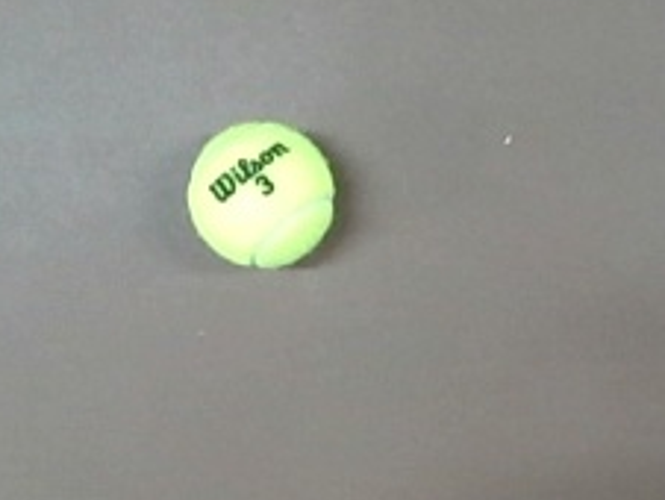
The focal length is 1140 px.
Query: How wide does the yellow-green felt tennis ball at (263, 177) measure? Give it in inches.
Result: Roughly 2.6 in.
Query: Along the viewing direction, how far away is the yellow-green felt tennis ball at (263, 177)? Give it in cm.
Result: The camera is 51.4 cm from the yellow-green felt tennis ball at (263, 177).
